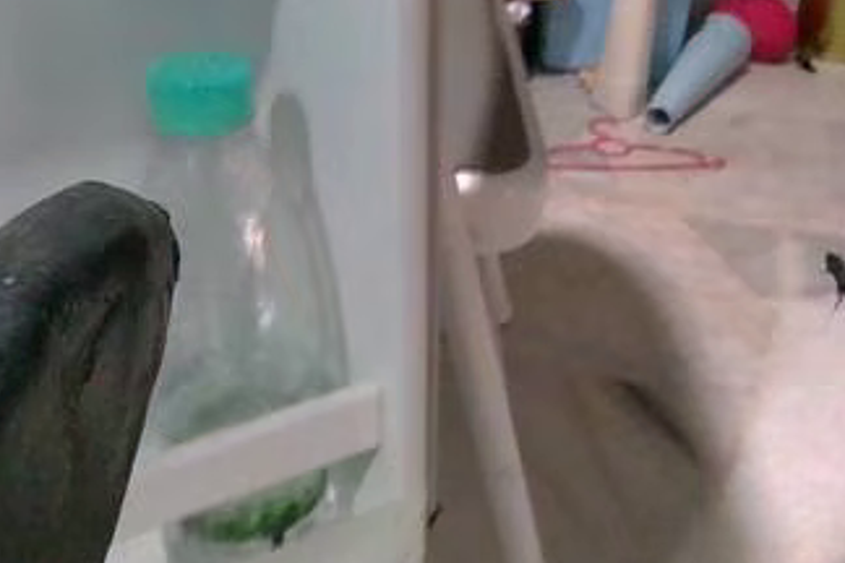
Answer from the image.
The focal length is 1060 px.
Would the green cap seen at <196, 87> appear on the left or right if this photo were shown mirrored?
Answer:
Right.
Starting at the middle of the photo, does the path to the green cap seen at <196, 87> head towards or away from the left border?
Answer:
Towards.
